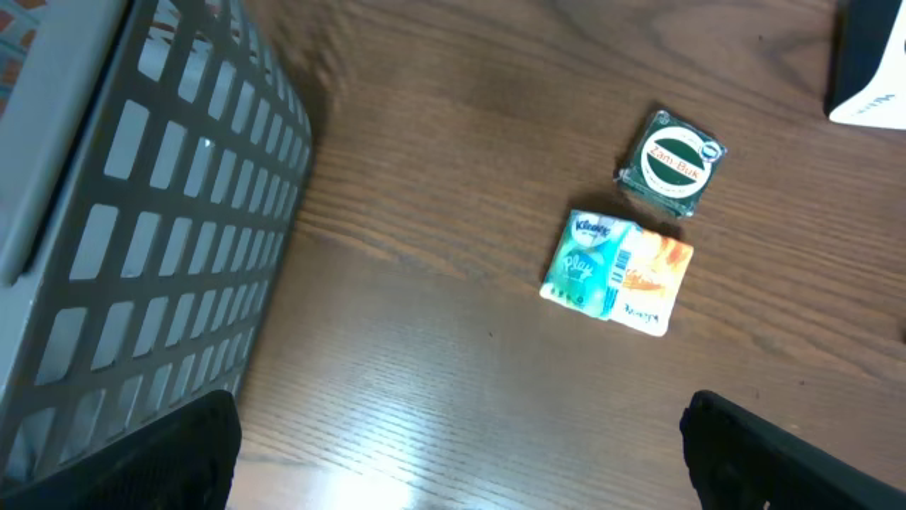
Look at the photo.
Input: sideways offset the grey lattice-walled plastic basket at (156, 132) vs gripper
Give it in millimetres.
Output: 111 millimetres left
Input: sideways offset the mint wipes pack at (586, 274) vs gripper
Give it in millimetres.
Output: 96 millimetres right
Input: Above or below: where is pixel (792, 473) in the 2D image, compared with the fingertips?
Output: below
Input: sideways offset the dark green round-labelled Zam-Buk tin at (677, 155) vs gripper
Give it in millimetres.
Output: 173 millimetres right
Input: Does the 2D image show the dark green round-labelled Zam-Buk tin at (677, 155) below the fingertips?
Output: no
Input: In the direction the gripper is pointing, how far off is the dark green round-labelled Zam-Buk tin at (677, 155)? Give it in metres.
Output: 0.287 metres
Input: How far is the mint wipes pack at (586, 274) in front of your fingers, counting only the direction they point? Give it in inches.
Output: 9.0 inches
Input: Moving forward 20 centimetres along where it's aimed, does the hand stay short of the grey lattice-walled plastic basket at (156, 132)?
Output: no
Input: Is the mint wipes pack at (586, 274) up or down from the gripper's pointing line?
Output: down
